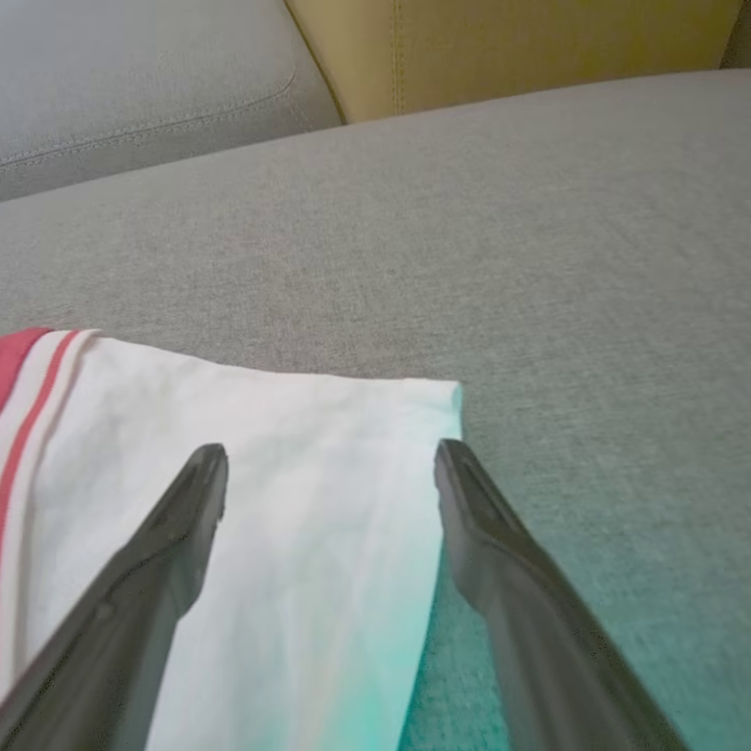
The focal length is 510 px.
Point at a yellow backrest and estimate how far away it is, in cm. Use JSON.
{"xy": [512, 47], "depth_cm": 36.8}
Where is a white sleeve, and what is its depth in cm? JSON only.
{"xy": [282, 583], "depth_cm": 11.2}
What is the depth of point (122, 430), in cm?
14.0
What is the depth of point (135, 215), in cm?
23.4
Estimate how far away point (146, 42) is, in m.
0.482
